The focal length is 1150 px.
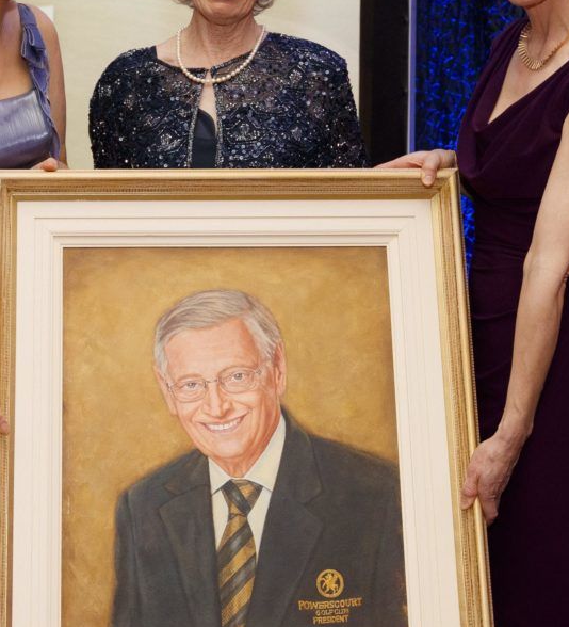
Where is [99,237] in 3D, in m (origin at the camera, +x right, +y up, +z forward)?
(-0.25, 0.10, 1.57)

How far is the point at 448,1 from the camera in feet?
11.1

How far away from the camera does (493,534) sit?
5.77 feet

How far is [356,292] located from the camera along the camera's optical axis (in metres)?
1.60

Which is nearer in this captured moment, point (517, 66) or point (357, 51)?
point (517, 66)

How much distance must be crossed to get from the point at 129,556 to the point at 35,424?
21 cm

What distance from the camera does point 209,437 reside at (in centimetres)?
156

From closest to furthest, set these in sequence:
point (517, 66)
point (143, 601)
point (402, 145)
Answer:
1. point (143, 601)
2. point (517, 66)
3. point (402, 145)

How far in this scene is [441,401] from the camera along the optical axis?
1571 millimetres

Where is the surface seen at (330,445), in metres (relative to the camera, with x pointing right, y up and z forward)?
(0.06, -0.18, 1.56)

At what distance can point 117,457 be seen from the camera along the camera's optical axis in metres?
1.52

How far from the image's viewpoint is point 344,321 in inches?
62.8

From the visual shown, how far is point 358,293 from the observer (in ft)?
5.24

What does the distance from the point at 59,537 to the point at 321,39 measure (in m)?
2.06

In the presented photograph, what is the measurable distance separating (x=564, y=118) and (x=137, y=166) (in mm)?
729

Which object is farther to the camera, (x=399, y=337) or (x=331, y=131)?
(x=331, y=131)

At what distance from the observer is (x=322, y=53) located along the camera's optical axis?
201 centimetres

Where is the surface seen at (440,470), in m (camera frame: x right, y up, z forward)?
(0.21, -0.21, 1.55)

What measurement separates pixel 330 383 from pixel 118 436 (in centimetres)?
29

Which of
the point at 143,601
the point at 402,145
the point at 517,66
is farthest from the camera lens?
the point at 402,145

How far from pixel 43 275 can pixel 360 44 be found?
1.79 m

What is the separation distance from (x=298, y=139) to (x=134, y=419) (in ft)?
2.06

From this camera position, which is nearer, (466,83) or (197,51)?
(197,51)
